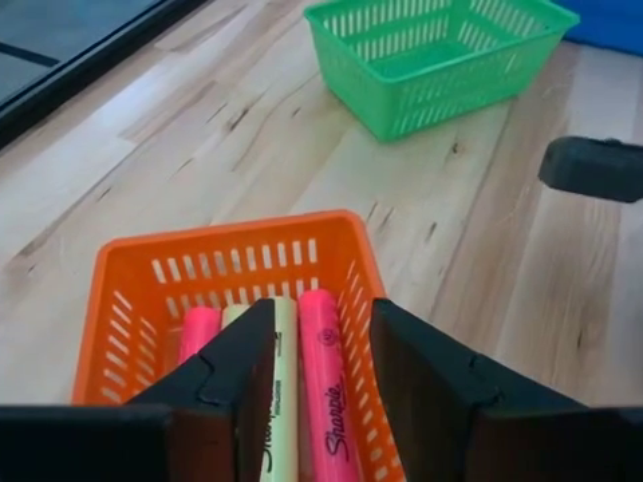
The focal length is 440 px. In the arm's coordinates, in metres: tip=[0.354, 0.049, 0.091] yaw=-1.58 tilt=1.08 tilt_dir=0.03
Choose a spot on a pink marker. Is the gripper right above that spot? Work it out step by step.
Pink marker: at (331, 429)
Spot straight below the gripper: (330, 428)
Error right in the image ≈ 0.000 m
Error up in the image ≈ 0.000 m
Image right, in the arm's axes = (cos(yaw), sin(yaw)) = (cos(-1.58), sin(-1.58)) = (-0.009, -1.000)
Image up, in the arm's axes = (-sin(yaw), cos(yaw)) = (1.000, -0.009)
Move = error right × image right + error up × image up = 0.000 × (-0.009, -1.000) + 0.000 × (1.000, -0.009) = (0.000, 0.000) m
Target = tip + move = (0.354, 0.049) + (0.000, 0.000) = (0.354, 0.049) m
Length of the move = √(0.000² + 0.000²) = 0.000 m
Lined up (within 0.02 m)? 0.000 < 0.02, so yes
